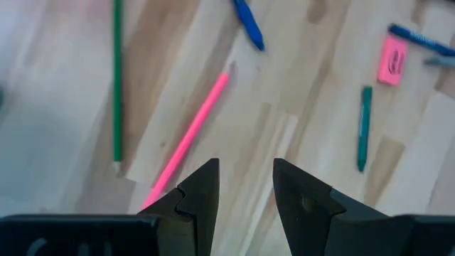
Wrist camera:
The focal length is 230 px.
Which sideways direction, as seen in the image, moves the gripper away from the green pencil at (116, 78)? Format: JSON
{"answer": "right"}

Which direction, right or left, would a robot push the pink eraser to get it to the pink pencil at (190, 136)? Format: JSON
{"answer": "left"}

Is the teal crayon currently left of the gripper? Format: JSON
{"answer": false}

